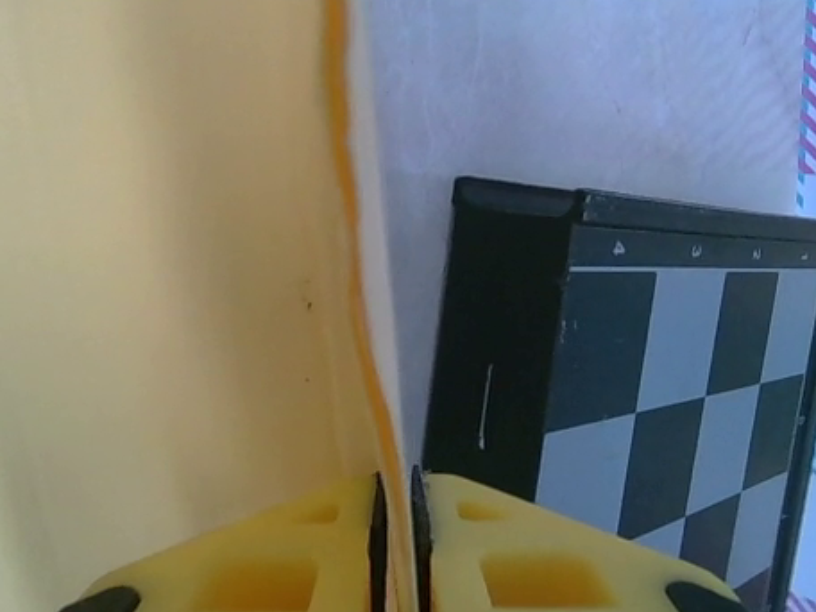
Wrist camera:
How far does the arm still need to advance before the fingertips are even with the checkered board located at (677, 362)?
I'd say 0.102 m.

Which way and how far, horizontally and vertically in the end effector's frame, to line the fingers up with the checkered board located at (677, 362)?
You'd move 0.082 m right and 0.048 m down.

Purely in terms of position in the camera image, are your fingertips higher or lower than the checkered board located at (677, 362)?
The fingertips are lower in the camera image.

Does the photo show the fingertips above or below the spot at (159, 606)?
The fingertips appear above the spot at (159, 606) in the photo.

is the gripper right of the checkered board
no

